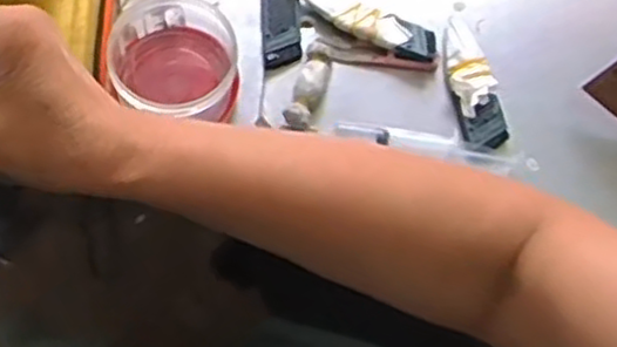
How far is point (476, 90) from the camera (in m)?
0.66
